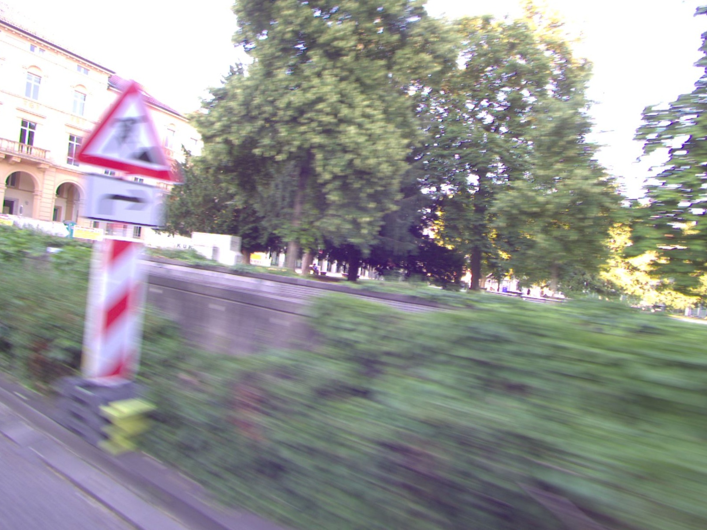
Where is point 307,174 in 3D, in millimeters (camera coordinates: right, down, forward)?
(-1529, -2873, 14513)

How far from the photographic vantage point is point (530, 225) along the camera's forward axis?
1524 cm

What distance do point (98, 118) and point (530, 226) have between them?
47.8ft

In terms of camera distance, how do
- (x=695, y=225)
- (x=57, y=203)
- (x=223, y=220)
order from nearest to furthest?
(x=695, y=225) < (x=223, y=220) < (x=57, y=203)

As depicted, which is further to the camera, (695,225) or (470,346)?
(695,225)

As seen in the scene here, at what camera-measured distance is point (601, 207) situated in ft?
49.0

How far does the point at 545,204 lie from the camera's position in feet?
48.1

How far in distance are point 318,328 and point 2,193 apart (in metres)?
46.3

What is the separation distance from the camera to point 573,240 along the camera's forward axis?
14066 millimetres

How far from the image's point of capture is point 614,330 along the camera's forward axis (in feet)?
18.0

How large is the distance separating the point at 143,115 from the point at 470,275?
30404 millimetres

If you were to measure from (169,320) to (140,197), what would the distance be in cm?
142

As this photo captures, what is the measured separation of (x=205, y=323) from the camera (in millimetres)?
4131

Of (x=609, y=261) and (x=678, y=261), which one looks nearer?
(x=678, y=261)

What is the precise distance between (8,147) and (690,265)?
4743 cm

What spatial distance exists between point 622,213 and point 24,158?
44.9 meters

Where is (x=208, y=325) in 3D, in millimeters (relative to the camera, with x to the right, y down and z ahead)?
(-1366, 547, 4106)

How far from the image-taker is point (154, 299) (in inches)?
179

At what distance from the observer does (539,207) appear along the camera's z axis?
15.0 metres

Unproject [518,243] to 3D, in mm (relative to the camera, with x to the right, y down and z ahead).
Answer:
(9159, -1164, 24211)

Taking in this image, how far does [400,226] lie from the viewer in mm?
20744

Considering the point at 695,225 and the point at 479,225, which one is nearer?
the point at 695,225

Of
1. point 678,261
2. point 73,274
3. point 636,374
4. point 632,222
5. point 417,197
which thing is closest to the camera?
point 636,374
